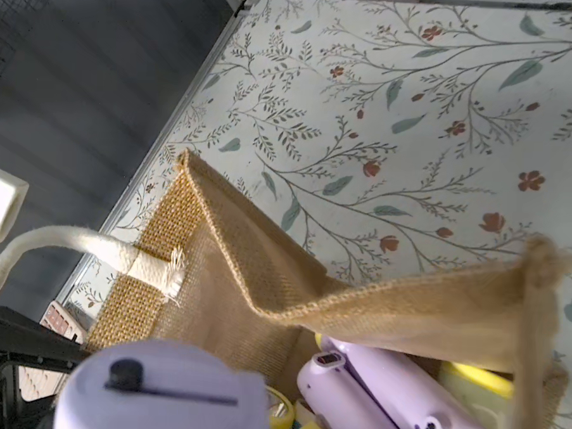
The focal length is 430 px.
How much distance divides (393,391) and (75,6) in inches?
21.02

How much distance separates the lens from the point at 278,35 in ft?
1.89

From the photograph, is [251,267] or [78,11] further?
[78,11]

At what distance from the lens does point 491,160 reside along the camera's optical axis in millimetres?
412

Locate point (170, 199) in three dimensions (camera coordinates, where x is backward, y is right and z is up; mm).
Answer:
(-217, -61, 8)

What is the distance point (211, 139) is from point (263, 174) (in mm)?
103

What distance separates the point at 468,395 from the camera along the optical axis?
1.057 feet

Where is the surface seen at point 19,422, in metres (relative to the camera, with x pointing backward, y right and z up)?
(-0.190, -0.133, -0.099)

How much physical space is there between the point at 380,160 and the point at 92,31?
40.2cm

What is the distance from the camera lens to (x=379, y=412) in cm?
30.9

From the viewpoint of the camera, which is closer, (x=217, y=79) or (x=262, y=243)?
(x=262, y=243)

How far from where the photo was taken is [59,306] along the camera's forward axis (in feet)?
1.79

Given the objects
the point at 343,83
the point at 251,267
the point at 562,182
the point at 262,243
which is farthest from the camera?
the point at 343,83

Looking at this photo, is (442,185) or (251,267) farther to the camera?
(442,185)

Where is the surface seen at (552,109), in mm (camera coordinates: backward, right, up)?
(-410, 199, 78)

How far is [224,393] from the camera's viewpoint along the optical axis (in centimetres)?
7.9

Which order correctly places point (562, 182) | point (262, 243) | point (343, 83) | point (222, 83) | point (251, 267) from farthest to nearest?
point (222, 83) → point (343, 83) → point (562, 182) → point (262, 243) → point (251, 267)

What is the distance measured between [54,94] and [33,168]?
100 mm

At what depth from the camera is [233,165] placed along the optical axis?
527mm

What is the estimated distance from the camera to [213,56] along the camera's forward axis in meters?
0.65

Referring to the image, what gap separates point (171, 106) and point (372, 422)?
0.53 metres

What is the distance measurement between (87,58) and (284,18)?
0.897ft

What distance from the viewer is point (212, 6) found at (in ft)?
2.21
